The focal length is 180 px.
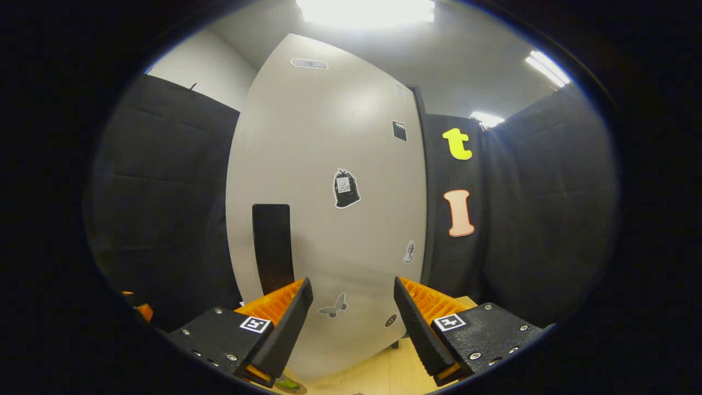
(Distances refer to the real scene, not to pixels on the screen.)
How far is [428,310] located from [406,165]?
0.888ft

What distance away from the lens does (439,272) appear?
32.34 inches

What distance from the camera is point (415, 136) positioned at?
0.33 m

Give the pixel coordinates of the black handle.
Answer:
[271, 247]

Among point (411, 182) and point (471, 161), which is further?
point (471, 161)

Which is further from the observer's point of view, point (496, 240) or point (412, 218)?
point (496, 240)

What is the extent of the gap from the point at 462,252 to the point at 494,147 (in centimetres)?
82.6

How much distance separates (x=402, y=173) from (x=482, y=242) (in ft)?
3.00

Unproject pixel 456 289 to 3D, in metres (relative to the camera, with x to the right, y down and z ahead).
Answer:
(0.613, 0.590, 0.778)

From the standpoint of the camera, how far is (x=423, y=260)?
0.34m

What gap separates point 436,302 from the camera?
3.53 inches

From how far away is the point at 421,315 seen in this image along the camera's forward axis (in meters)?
0.08

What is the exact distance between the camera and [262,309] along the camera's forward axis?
8.2 centimetres

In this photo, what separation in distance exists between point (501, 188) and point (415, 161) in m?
0.88

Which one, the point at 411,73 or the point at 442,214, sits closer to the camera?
the point at 442,214

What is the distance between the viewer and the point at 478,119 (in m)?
1.01

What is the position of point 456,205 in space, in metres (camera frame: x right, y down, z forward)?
(0.601, 0.025, 0.883)

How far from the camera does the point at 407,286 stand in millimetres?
125
